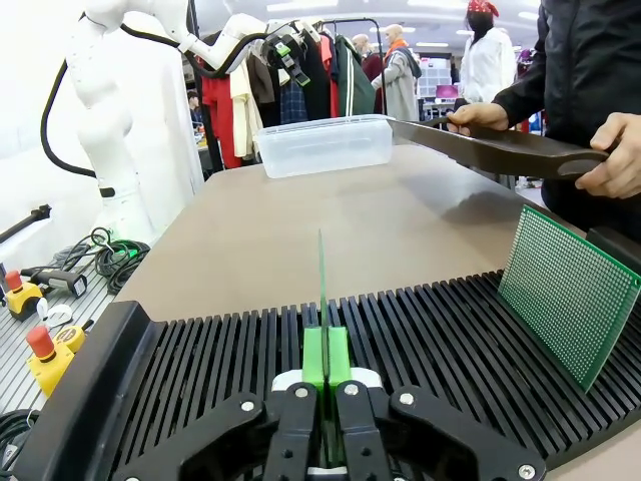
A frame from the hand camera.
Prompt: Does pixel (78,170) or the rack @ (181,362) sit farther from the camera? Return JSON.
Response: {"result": "pixel (78,170)"}

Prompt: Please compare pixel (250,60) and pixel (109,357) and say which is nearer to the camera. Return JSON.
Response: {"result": "pixel (109,357)"}

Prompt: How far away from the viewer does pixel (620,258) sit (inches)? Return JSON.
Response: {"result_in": 9.8}

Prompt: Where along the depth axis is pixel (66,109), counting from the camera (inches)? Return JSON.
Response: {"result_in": 61.8}

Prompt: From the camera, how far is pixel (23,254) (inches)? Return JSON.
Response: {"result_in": 32.6}

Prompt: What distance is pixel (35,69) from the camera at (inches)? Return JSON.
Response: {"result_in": 57.5}

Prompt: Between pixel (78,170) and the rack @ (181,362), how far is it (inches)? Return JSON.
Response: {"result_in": 33.2}

